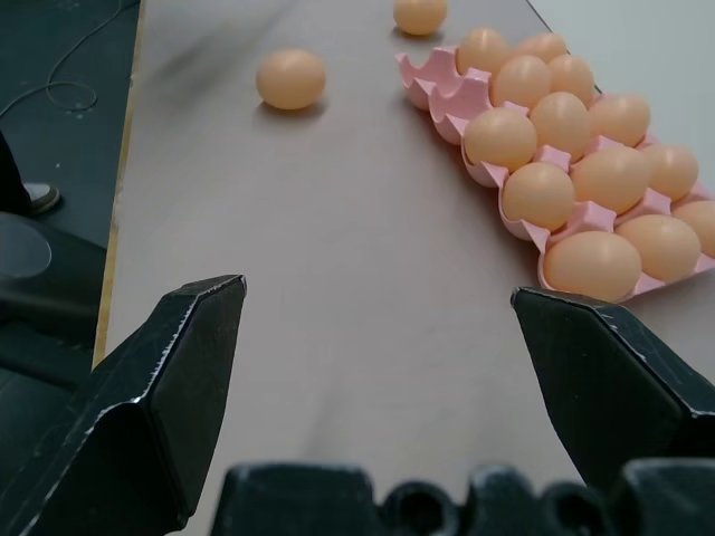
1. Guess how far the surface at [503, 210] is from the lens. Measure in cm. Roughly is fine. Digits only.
25
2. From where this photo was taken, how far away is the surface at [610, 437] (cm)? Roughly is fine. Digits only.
7
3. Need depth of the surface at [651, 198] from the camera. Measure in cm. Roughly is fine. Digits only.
25
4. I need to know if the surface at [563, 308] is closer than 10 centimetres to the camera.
Yep.
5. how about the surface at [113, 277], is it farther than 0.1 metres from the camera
Yep.
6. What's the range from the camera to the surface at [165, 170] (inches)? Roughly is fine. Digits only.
11
